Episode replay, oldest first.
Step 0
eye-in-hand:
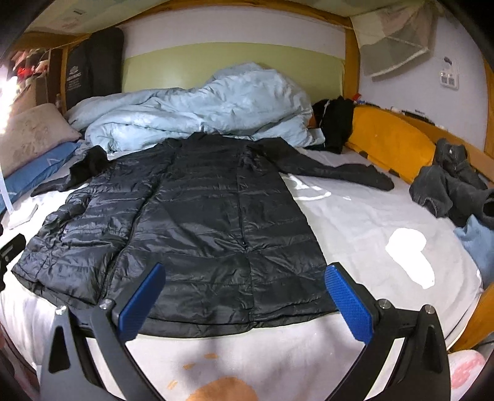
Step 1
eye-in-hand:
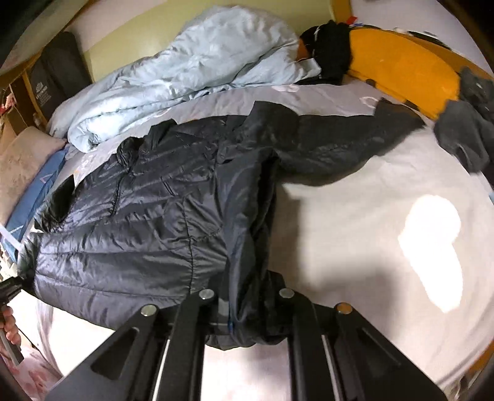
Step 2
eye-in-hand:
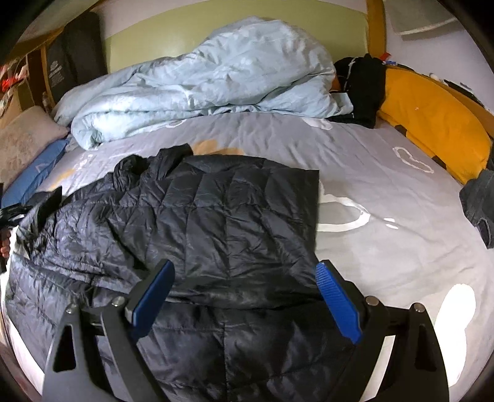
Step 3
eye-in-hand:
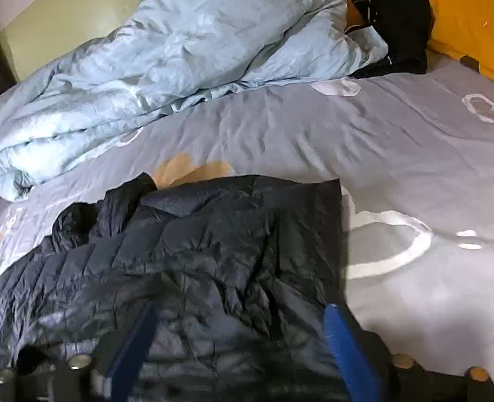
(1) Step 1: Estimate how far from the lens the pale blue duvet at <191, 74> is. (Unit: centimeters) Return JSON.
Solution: {"value_cm": 49.1}
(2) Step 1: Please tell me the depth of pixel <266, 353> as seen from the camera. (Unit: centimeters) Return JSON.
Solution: {"value_cm": 12.5}
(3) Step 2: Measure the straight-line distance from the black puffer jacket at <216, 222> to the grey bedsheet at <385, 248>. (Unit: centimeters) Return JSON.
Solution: {"value_cm": 20.2}
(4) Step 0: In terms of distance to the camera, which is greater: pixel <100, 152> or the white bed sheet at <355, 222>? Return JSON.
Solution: {"value": "pixel <100, 152>"}
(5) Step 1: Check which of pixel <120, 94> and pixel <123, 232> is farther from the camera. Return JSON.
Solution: {"value": "pixel <120, 94>"}
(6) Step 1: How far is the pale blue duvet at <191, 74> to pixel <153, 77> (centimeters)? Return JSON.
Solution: {"value_cm": 21.3}
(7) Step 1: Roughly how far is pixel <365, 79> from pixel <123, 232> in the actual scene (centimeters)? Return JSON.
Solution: {"value_cm": 82.9}
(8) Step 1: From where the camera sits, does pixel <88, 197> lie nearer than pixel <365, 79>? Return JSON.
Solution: {"value": true}
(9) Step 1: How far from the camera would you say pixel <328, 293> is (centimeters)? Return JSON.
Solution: {"value_cm": 14.2}
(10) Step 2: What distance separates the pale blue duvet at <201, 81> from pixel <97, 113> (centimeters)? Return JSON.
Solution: {"value_cm": 42.8}
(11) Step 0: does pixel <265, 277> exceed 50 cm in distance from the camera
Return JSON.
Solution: {"value": false}
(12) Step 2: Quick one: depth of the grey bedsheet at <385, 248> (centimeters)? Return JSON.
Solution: {"value_cm": 18.0}
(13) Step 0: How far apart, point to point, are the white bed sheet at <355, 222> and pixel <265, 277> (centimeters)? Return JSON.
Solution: {"value_cm": 20.2}
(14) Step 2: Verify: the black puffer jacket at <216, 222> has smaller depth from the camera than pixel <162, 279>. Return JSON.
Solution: {"value": false}
